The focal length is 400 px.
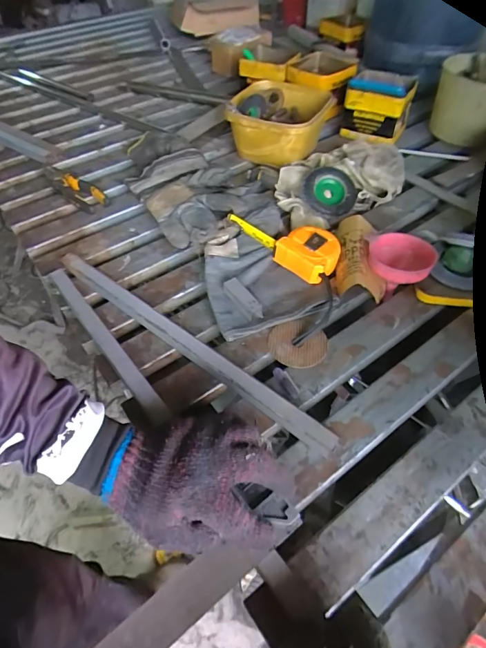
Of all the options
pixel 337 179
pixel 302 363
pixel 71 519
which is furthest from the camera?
pixel 71 519

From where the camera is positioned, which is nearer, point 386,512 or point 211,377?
point 386,512

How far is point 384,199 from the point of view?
0.65 m

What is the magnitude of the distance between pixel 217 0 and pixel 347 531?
1.24m

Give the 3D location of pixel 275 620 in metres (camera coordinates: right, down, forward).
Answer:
(0.027, 0.240, 0.321)

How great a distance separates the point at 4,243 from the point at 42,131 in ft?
4.12

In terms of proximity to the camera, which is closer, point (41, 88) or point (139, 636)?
point (139, 636)

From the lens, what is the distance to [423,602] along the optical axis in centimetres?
32.6

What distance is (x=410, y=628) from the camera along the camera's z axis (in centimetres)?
31.4

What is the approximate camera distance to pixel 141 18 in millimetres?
1246

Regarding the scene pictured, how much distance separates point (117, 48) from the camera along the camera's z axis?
1.14 m

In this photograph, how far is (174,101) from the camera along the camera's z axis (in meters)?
0.92

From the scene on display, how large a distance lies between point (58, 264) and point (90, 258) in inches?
1.95

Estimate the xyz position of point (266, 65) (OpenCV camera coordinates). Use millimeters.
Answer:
(50, -538, 827)

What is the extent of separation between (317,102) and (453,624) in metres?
0.78

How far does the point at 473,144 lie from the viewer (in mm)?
751

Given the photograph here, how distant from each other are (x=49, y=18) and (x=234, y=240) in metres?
2.14

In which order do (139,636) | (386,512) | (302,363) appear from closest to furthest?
1. (139,636)
2. (386,512)
3. (302,363)

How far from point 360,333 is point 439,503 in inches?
8.04

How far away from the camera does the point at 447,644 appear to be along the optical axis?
30.8cm

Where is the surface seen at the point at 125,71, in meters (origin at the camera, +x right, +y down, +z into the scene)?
(-0.317, -0.680, 1.068)

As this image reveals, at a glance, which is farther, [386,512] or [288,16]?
[288,16]

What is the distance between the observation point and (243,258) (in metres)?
0.57
